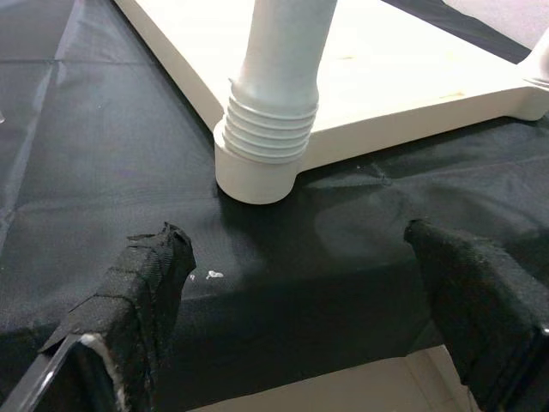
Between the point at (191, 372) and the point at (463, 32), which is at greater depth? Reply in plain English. My answer is the point at (463, 32).
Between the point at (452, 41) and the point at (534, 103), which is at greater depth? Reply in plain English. My answer is the point at (452, 41).
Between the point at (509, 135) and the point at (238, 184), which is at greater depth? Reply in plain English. My answer is the point at (509, 135).
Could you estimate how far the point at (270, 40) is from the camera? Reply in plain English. It's about 13.5 cm away.
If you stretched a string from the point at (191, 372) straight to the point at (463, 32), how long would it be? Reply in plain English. It's about 56.3 cm.
